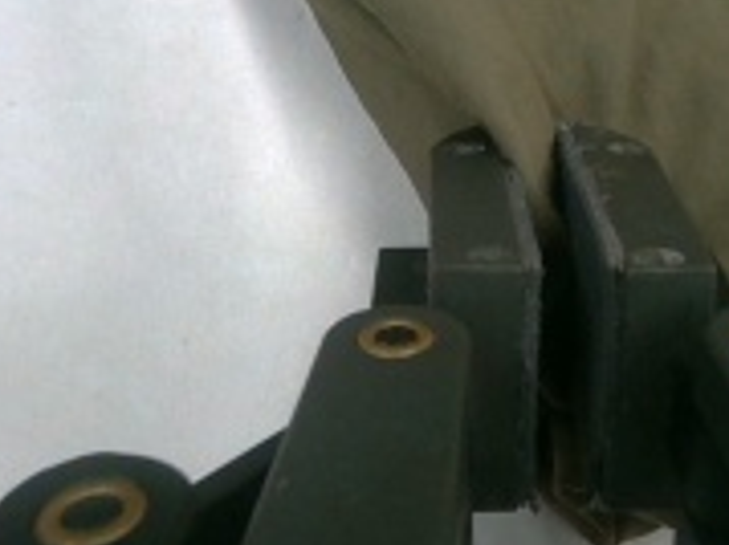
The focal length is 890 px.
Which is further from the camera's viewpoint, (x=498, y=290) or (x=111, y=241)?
(x=111, y=241)

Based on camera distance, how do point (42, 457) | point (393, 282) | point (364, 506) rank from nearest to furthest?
point (364, 506) < point (393, 282) < point (42, 457)

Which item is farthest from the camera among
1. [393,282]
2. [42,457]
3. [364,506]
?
[42,457]

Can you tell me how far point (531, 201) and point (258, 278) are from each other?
0.040 metres

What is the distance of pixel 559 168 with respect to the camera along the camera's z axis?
0.085 metres

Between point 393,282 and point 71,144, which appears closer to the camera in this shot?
point 393,282

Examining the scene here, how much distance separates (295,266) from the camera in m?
0.111

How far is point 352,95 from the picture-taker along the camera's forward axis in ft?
0.390

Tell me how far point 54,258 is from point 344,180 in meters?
0.036

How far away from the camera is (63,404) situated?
0.105m

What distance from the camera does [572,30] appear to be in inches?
3.56

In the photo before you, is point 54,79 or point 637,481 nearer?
point 637,481

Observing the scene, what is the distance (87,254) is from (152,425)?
0.023 meters

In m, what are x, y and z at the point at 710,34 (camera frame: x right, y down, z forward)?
(0.038, -0.026, 0.092)

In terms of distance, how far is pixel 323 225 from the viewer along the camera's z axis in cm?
11.3

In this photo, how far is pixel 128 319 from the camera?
0.109m

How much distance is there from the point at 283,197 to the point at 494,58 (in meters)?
0.038

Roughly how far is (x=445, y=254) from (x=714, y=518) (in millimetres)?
28

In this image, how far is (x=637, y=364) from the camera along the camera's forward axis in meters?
0.067

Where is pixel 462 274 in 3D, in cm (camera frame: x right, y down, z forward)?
(0.8, 0.0, 6.8)

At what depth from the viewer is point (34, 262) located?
4.37 inches

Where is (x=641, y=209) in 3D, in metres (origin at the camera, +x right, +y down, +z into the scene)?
(0.023, -0.005, 0.071)

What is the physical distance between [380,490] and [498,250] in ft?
0.081
